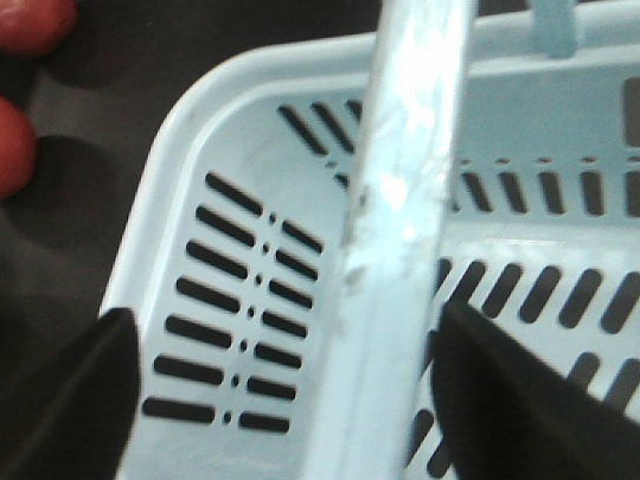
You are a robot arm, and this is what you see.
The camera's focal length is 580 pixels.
- Does the handle at <396, 177> sit beyond the 5 centimeters mark from the camera? Answer yes or no.
= yes
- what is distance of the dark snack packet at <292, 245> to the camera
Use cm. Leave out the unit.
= no dark snack packet visible
